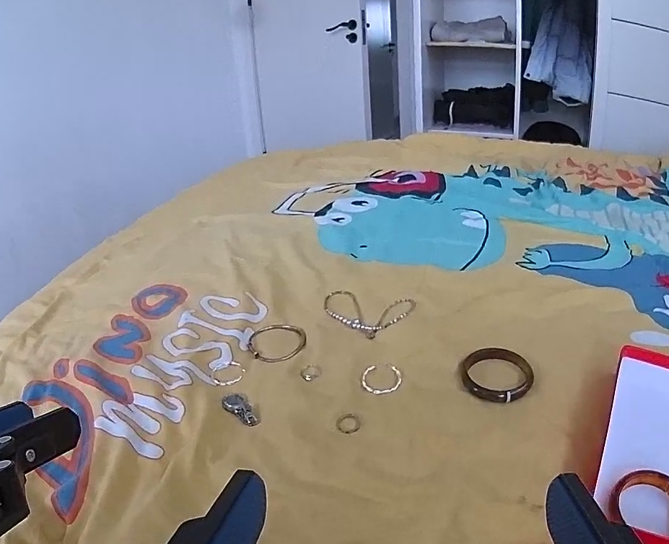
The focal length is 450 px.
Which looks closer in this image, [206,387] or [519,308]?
[206,387]

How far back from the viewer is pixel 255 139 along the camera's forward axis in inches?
102.07

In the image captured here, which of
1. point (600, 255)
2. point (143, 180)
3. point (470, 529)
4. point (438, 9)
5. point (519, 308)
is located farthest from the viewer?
point (143, 180)

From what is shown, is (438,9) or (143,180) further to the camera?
(143,180)

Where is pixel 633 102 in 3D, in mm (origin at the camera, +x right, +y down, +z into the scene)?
(1043, -689, 1295)

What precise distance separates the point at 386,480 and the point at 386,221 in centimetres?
53.0

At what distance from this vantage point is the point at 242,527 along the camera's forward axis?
0.085 m

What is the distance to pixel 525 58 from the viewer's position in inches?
58.48

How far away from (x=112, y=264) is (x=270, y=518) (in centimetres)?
68.7

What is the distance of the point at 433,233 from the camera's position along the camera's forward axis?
72.2cm

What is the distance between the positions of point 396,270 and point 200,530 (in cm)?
55.8

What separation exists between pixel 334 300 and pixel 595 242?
17.18 inches

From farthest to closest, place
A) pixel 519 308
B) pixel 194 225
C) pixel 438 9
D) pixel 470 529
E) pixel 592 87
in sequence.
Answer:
pixel 438 9, pixel 592 87, pixel 194 225, pixel 519 308, pixel 470 529

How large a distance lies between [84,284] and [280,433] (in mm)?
595

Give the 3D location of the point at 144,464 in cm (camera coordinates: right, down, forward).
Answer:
(-18.2, 16.5, 35.9)

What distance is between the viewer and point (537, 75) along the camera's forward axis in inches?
57.40

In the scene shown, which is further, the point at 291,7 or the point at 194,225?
the point at 291,7

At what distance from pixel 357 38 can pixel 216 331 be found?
1721mm

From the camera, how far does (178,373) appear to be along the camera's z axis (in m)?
0.473

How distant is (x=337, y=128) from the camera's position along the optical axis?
2.138 metres

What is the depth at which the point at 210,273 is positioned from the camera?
26.83 inches

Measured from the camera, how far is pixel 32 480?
342 millimetres

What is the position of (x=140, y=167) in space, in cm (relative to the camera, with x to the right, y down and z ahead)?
(-90.3, -51.0, 190.1)
